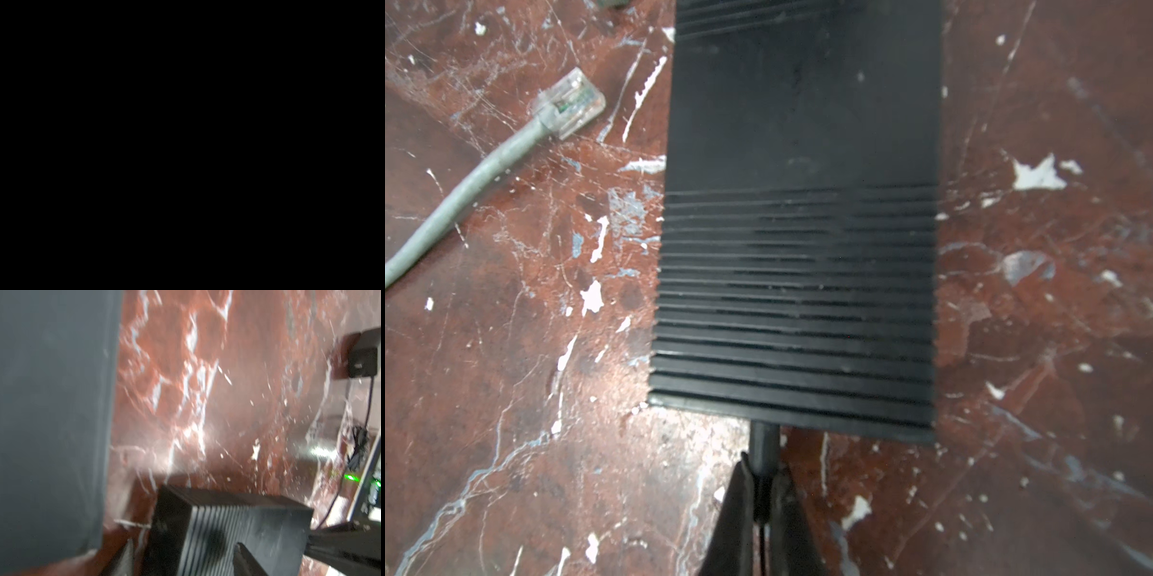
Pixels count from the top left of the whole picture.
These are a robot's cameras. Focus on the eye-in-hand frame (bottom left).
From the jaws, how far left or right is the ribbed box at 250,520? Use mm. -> 40 right
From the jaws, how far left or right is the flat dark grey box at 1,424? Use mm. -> 42 left
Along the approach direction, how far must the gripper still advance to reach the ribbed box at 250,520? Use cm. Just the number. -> 1.8
